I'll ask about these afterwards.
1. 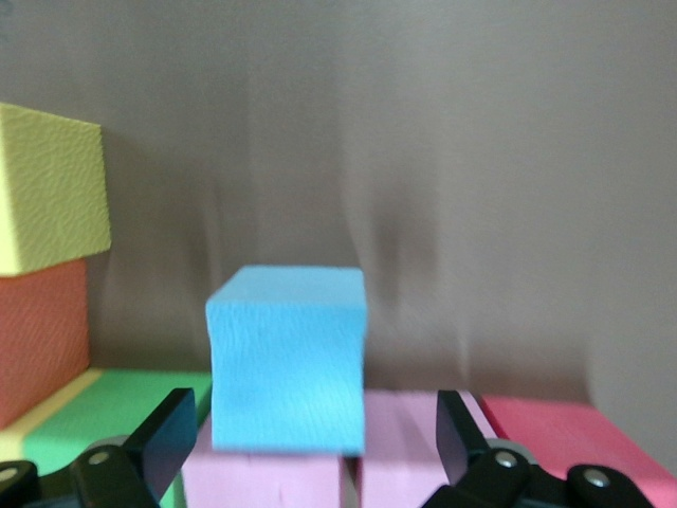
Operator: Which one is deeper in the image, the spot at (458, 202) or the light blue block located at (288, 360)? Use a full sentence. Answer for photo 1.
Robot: Seen from the camera, of the light blue block located at (288, 360) and the spot at (458, 202) the further one is the spot at (458, 202).
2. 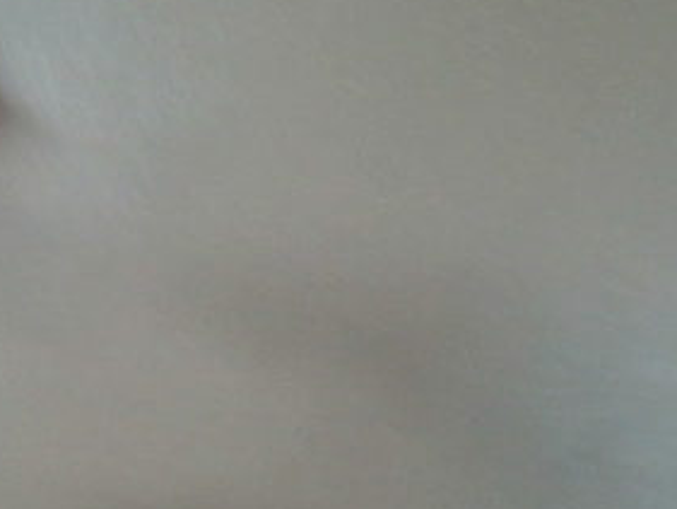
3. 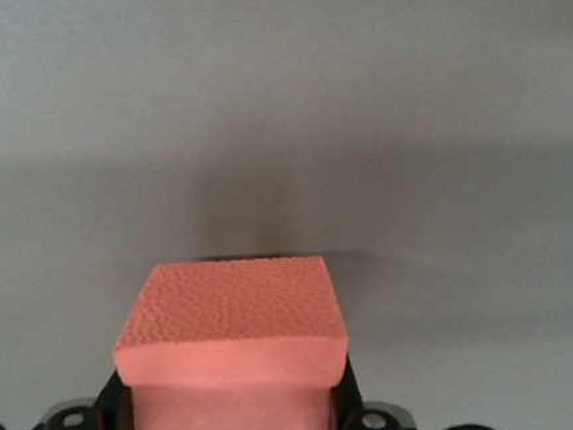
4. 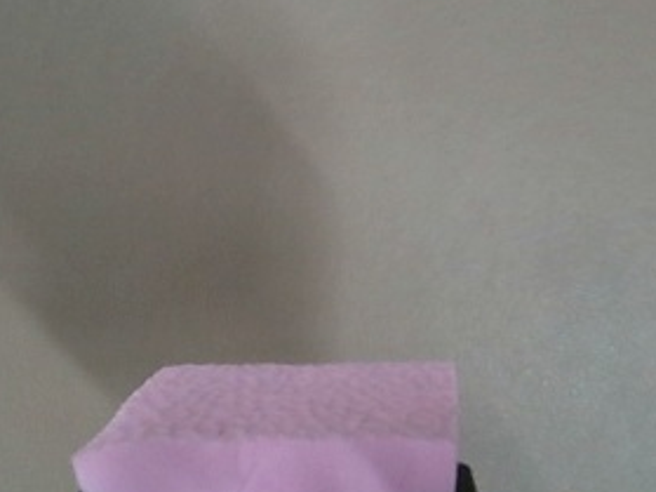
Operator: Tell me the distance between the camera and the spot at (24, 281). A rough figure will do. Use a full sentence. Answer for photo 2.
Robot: By my estimate, the spot at (24, 281) is 302 millimeters from the camera.
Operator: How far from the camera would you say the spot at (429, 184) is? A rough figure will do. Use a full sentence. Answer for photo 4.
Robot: The camera is separated from the spot at (429, 184) by 250 millimeters.
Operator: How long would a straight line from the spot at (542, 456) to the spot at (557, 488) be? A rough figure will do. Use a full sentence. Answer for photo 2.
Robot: In the real scene, the spot at (542, 456) and the spot at (557, 488) are separated by 13 millimeters, point to point.
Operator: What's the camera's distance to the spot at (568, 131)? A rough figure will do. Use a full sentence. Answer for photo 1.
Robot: The camera is separated from the spot at (568, 131) by 191 millimeters.
